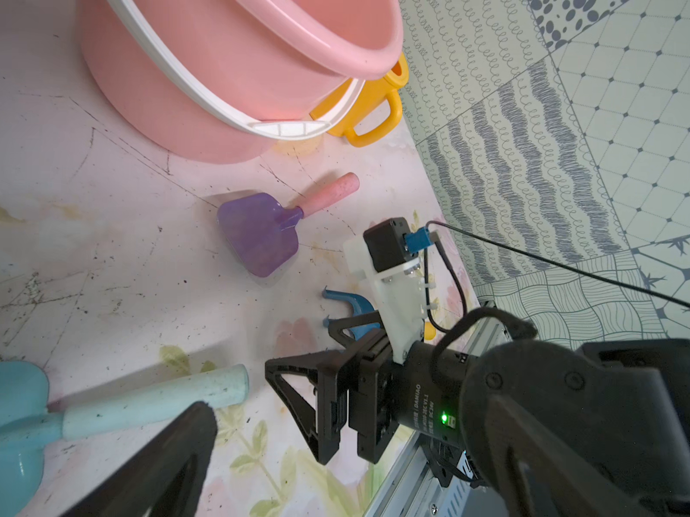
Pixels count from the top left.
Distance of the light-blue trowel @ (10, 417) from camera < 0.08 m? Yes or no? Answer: no
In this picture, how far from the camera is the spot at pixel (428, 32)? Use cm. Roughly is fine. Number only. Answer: 61
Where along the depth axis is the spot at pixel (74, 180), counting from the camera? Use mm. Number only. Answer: 211
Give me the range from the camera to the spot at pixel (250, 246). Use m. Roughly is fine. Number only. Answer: 0.27
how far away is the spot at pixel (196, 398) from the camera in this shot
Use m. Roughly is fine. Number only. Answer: 0.20
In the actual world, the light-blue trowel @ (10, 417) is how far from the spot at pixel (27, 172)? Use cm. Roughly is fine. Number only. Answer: 14
